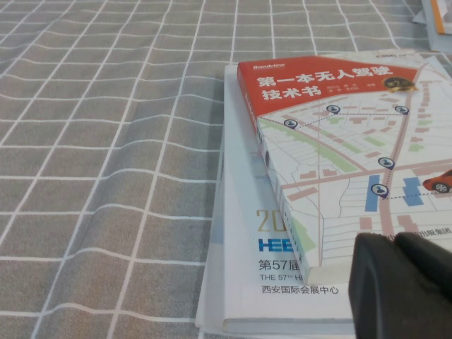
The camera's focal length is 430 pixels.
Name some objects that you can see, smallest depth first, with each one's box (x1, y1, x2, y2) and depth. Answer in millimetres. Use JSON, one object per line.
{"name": "white book", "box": [223, 66, 353, 334], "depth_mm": 235}
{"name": "white book", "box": [237, 49, 452, 285], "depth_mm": 307}

